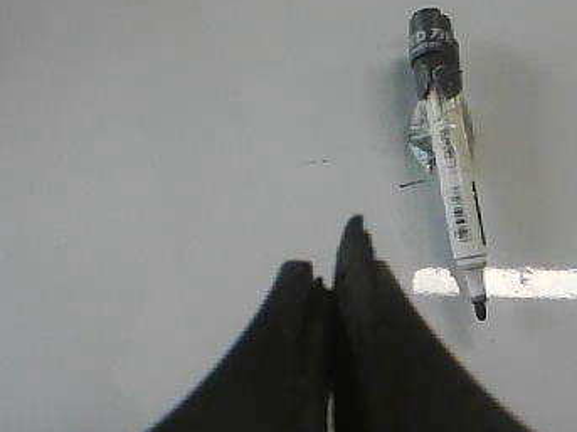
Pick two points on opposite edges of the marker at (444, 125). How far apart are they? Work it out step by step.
True size ≈ 12.9 cm
Edges: (427, 8), (471, 302)
Size in pixels = sqrt((471 - 427)^2 + (302 - 8)^2) = 297 px
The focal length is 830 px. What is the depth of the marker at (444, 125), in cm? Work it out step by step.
Depth = focal length * true size / size in pixels = 830 * 12.9 / 297 = 36.1 cm
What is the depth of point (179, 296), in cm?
36.6
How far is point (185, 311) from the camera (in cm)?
36.4
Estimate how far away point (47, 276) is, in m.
0.367
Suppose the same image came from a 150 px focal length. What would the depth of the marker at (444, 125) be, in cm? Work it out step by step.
Depth = focal length * true size / size in pixels = 150 * 12.9 / 297 = 6.5 cm
